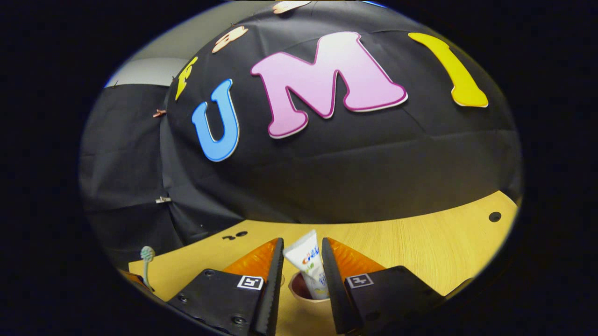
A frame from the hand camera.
i need the depth for pixel (402,144)
Roughly is fine.
The camera is 27cm from pixel (402,144).
i need the depth for pixel (311,120)
Roughly is fine.
The camera is 34cm from pixel (311,120).
i need the depth for pixel (347,251)
Roughly is fine.
The camera is 10cm from pixel (347,251).
i need the depth for pixel (395,76)
Roughly is fine.
The camera is 22cm from pixel (395,76).
i need the depth for pixel (292,110)
Roughly is fine.
The camera is 35cm from pixel (292,110).
i need the depth for pixel (405,144)
Roughly is fine.
The camera is 27cm from pixel (405,144).
